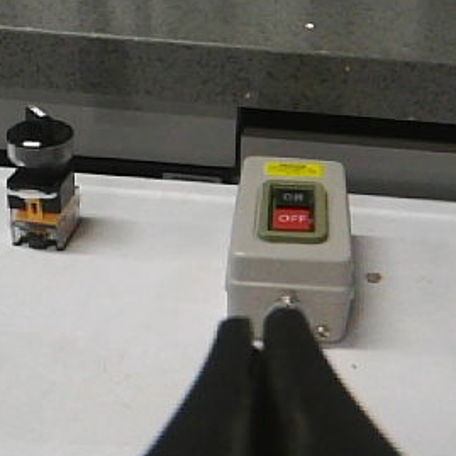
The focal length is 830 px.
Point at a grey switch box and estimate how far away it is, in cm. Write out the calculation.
Pixel: (290, 253)
Edges: (230, 244), (352, 253)
Size in the image = √((352 − 230)² + (253 − 244)²) = 122 px
Actual size ≈ 5.6 cm
Distance = focal length × actual size ÷ size in the image = 830 × 5.6 ÷ 122 = 38.1 cm
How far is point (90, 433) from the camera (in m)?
0.34
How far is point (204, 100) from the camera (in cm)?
50.3
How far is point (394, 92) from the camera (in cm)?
48.9
